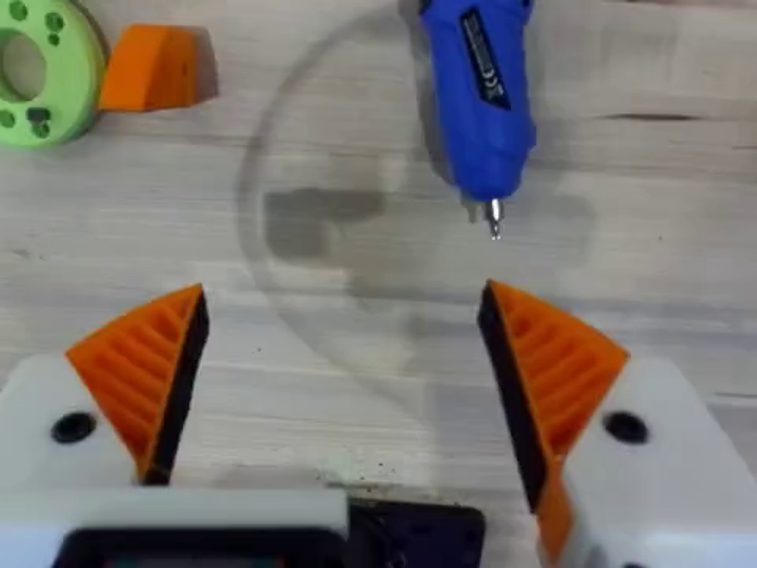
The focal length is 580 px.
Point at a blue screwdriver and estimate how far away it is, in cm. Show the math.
Location: (473, 26)
Endpoints: (440, 120), (530, 118)
Span in the image = √((530 - 440)² + (120 - 118)²) = 90 px
True span ≈ 4.5 cm
Distance from the camera = focal length × true span / span in the image = 580 × 4.5 / 90 = 29.0 cm
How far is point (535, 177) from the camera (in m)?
0.340
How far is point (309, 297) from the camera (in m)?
0.369
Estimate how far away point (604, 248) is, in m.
0.352
